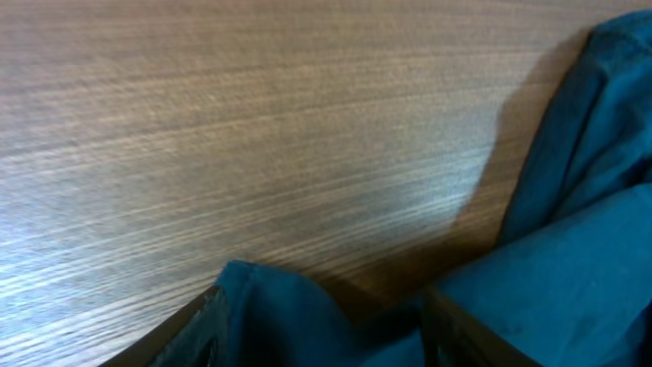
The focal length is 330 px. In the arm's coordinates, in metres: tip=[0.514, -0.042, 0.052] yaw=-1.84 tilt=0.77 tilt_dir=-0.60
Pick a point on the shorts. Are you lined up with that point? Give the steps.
Shorts: at (275, 316)
Spot straight below the gripper: (290, 292)
Offset right in the image ≈ -0.006 m
Offset up in the image ≈ -0.009 m
Image right, in the arm's axes = (cos(yaw), sin(yaw)) = (cos(-1.84), sin(-1.84)) = (-0.266, -0.964)
Image up, in the arm's axes = (-sin(yaw), cos(yaw)) = (0.964, -0.266)
Move = offset right · image right + offset up · image up = -0.006 · (-0.266, -0.964) + (-0.009) · (0.964, -0.266) = (-0.007, 0.008) m
Target = tip + move = (0.514, -0.042) + (-0.007, 0.008) = (0.507, -0.034) m
Length of the move = √((-0.007)² + 0.008²) = 0.011 m
Lined up (within 0.02 m)? 0.011 < 0.02, so yes
